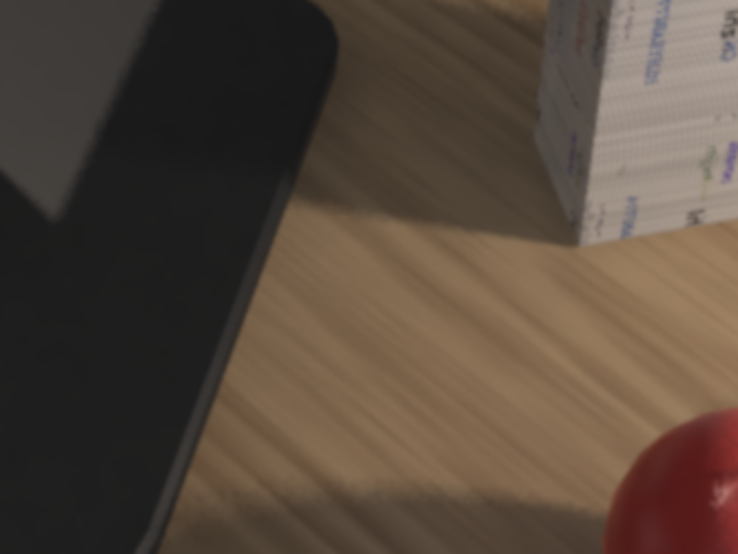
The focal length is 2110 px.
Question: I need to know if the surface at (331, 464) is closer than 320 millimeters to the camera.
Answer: No.

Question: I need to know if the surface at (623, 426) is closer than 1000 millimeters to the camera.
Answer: Yes.

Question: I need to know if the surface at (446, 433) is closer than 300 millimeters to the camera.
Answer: No.

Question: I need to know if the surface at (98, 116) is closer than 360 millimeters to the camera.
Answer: No.

